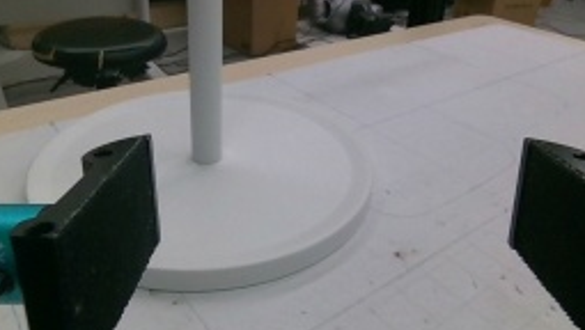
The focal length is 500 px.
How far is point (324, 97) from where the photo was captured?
43.3 centimetres

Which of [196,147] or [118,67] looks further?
[118,67]

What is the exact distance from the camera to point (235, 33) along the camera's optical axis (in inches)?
96.09

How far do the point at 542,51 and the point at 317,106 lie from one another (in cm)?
34.2

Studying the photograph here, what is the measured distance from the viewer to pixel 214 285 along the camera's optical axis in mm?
231

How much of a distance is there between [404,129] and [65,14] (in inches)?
68.66

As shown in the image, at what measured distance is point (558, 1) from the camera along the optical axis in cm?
393.8

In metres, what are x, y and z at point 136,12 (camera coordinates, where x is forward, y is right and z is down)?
(1.885, -0.602, -0.588)

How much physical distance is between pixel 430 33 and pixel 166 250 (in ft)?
1.69

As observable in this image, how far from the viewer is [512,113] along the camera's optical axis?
0.43 metres

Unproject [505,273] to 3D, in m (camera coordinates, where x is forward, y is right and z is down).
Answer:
(0.255, 0.108, 0.055)

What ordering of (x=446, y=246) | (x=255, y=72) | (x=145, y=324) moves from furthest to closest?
(x=255, y=72) > (x=446, y=246) > (x=145, y=324)

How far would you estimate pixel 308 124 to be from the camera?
36.3cm

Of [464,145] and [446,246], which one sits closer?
[446,246]

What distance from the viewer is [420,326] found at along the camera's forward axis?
0.729 ft

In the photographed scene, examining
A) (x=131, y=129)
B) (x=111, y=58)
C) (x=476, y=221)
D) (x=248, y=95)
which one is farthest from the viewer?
(x=111, y=58)

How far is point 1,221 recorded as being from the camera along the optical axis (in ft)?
0.25

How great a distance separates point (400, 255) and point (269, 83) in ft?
0.79

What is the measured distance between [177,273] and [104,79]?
1025 mm

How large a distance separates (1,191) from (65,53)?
0.90 m

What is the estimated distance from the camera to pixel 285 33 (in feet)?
8.13

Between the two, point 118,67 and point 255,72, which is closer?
point 255,72

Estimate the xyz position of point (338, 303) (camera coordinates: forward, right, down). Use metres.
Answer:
(0.231, 0.021, 0.063)
